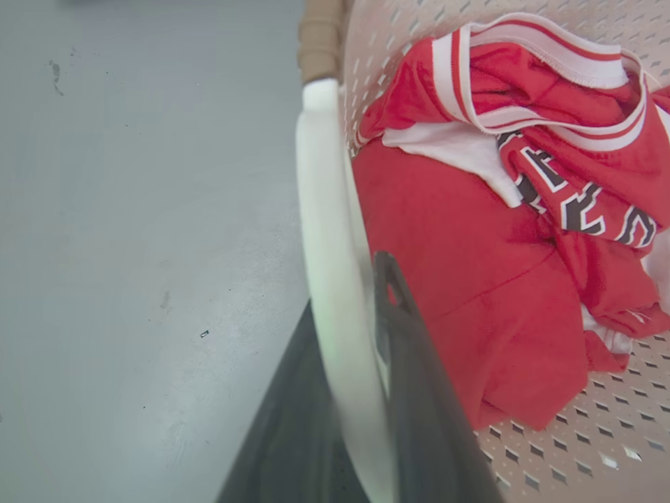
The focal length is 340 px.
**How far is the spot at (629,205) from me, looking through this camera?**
It's 183 millimeters away.

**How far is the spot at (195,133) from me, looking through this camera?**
It's 435 millimeters away.

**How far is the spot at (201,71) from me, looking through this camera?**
It's 432 millimeters away.

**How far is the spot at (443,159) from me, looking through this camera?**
It's 203 millimeters away.

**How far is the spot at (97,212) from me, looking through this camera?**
It's 438 millimeters away.

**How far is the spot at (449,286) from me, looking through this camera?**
It's 196 millimeters away.

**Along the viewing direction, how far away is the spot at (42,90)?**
The camera is 430 millimeters from the spot at (42,90).

